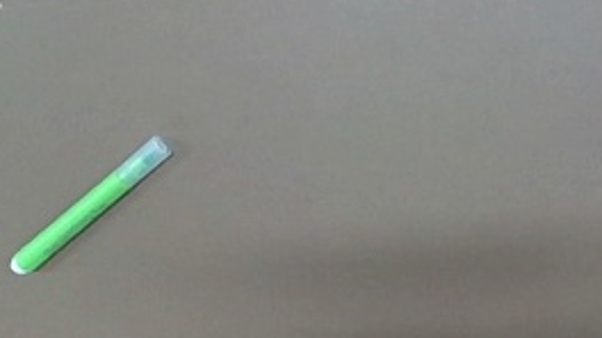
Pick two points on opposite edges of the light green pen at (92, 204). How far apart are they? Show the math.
True size ≈ 13.4 cm
Edge pixels: (14, 271), (163, 144)
Apparent size = √((163 − 14)² + (271 − 144)²) = 196 px
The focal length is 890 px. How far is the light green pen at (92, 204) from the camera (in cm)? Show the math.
Distance from the camera = focal length × true size / apparent size = 890 × 13.4 / 196 = 60.8 cm
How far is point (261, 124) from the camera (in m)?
0.562
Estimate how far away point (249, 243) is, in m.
0.570
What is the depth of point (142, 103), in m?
0.568
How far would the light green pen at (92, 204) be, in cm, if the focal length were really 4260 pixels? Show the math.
Distance from the camera = focal length × true size / apparent size = 4260 × 13.4 / 196 = 291.2 cm
